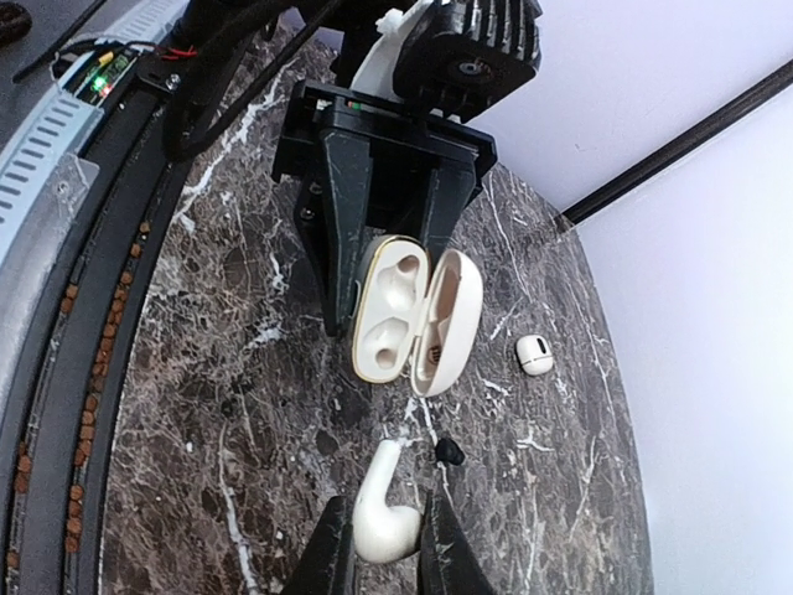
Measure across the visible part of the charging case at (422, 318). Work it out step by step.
Physical size ≈ 4.1 cm
Edges: (359, 302), (475, 332)
Size in pixels = sqrt((475 - 359)^2 + (332 - 302)^2) = 120 px
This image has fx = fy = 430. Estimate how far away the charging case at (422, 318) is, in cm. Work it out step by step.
Distance from the camera = focal length * physical size / size in pixels = 430 * 4.1 / 120 = 14.7 cm
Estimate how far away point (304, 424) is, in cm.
25.5
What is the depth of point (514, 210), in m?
0.63
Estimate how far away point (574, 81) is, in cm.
60.0
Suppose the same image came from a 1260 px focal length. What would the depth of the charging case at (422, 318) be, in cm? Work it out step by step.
Distance from the camera = focal length * physical size / size in pixels = 1260 * 4.1 / 120 = 43.0 cm
